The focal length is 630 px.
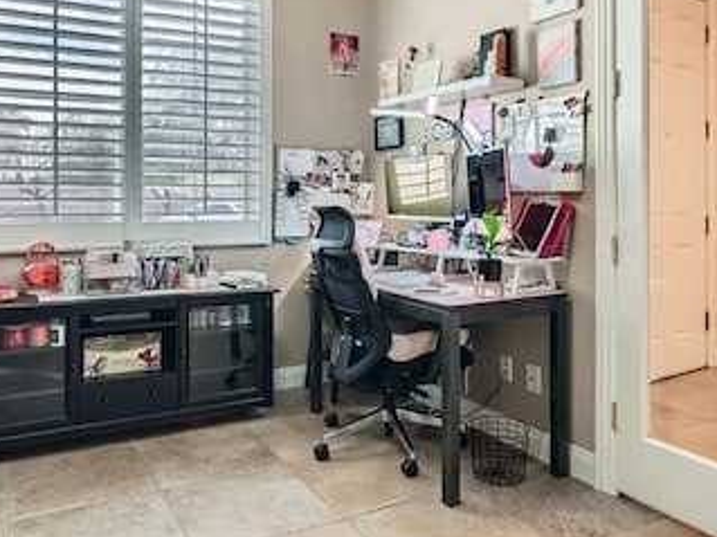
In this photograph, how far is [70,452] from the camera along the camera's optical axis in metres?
2.96

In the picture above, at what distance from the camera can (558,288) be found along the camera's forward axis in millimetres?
2815

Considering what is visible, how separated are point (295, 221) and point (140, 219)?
36.6 inches

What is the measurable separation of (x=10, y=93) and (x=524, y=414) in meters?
2.96

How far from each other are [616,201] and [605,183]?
83 mm

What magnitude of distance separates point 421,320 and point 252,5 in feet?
7.04

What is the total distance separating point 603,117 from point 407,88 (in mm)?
1382

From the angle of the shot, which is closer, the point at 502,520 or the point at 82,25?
the point at 502,520

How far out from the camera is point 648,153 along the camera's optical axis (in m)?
2.42

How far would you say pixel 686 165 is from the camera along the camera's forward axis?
2.60m

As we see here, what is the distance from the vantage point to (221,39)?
3522mm

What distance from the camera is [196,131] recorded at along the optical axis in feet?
11.6

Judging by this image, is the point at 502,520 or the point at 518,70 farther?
the point at 518,70

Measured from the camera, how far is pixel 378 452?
302cm

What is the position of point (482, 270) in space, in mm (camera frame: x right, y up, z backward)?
(531, 6, -2805)

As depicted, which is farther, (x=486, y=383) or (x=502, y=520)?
(x=486, y=383)

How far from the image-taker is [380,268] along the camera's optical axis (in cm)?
364

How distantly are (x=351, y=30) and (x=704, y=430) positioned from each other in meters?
2.91

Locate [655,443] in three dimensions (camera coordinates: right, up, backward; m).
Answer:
(1.09, -0.63, -2.50)

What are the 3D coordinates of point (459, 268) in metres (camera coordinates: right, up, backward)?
(0.52, 0.02, -3.38)

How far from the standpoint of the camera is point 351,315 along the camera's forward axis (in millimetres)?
2892
